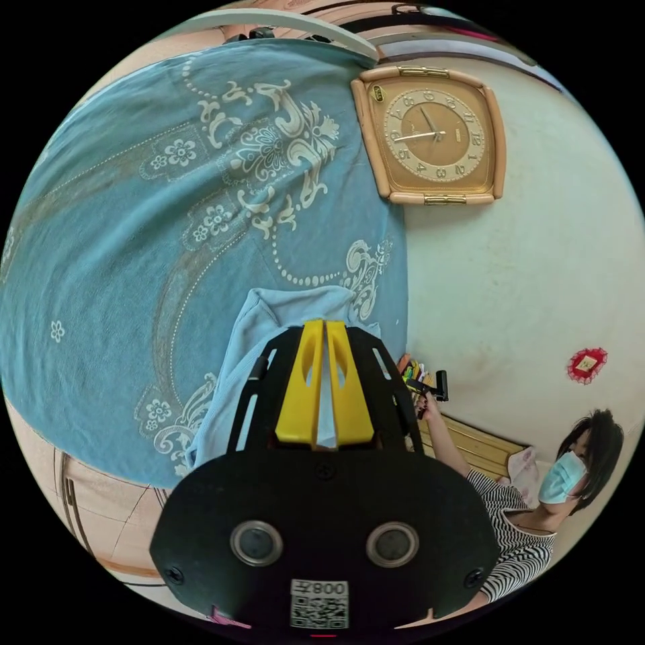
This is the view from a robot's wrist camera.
- the spot at pixel (432, 366) vs the spot at pixel (219, 253) closest: spot at pixel (219, 253)
- depth of the spot at pixel (392, 306) (metres): 1.02
- farther of the spot at pixel (459, 345) and the spot at pixel (285, 173): spot at pixel (459, 345)
- the spot at pixel (216, 294) observed depth (metres): 0.31
- camera range to the spot at pixel (355, 272) (metres): 0.64
